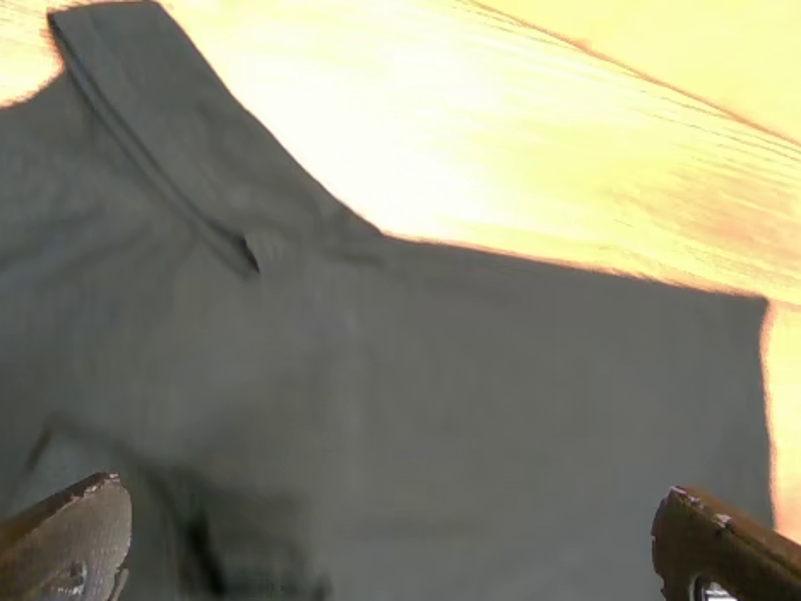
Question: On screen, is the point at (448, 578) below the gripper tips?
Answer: Yes.

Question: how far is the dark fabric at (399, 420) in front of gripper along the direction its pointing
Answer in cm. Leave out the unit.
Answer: 18.3

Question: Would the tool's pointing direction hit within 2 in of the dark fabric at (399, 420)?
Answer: No.

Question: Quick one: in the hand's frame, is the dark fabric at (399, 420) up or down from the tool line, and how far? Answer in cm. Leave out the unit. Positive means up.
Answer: -12.1

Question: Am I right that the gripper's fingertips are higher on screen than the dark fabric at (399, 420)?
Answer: No.

